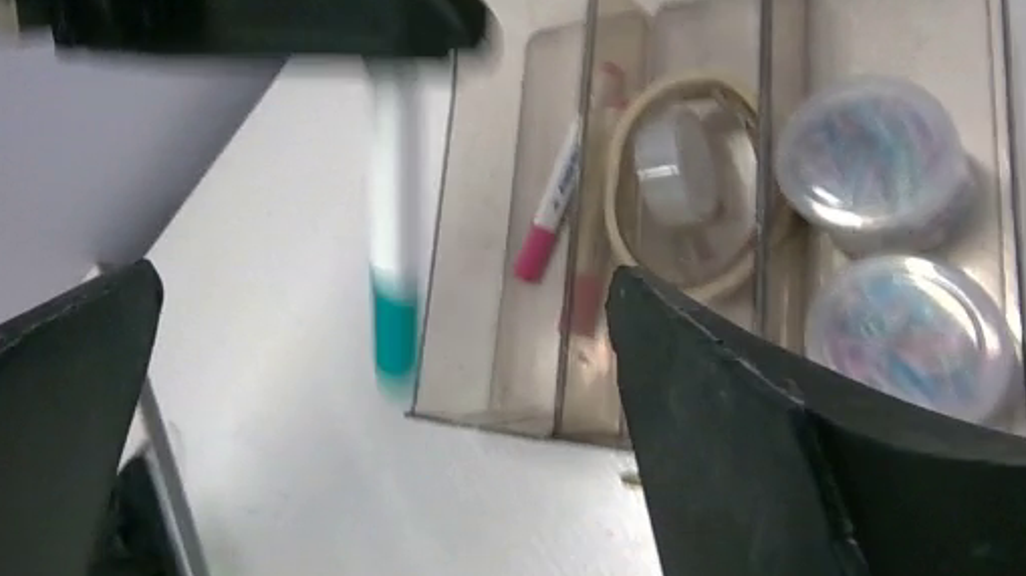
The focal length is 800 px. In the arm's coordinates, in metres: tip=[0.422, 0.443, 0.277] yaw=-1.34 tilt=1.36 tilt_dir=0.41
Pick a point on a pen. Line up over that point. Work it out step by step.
Pen: at (396, 95)
Spot straight below the gripper: (792, 415)
Gap right in the image ≈ 0.000 m
Gap up in the image ≈ 0.041 m
Image right, in the arm's axes = (cos(yaw), sin(yaw)) = (cos(-1.34), sin(-1.34)) = (0.229, -0.973)
Image up, in the arm's axes = (-sin(yaw), cos(yaw)) = (0.973, 0.229)
Move = gap right * image right + gap up * image up = 0.000 * (0.229, -0.973) + 0.041 * (0.973, 0.229) = (0.040, 0.009) m
New position = tip + move = (0.422, 0.443) + (0.040, 0.009) = (0.462, 0.452) m
Distance to move = sqrt(0.040^2 + 0.009^2) = 0.041 m
Already lined up (within 0.02 m)? 0.041 >= 0.02, so no
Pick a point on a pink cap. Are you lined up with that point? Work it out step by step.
Pink cap: at (539, 244)
Spot straight below the gripper: (792, 415)
Gap right in the image ≈ -0.107 m
Gap up in the image ≈ 0.095 m
Image right, in the arm's axes = (cos(yaw), sin(yaw)) = (cos(-1.34), sin(-1.34)) = (0.229, -0.973)
Image up, in the arm's axes = (-sin(yaw), cos(yaw)) = (0.973, 0.229)
Move = gap right * image right + gap up * image up = -0.107 * (0.229, -0.973) + 0.095 * (0.973, 0.229) = (0.068, 0.126) m
New position = tip + move = (0.422, 0.443) + (0.068, 0.126) = (0.490, 0.569) m
Distance to move = sqrt(0.068^2 + 0.126^2) = 0.143 m
Lined up (within 0.02 m)? 0.143 >= 0.02, so no
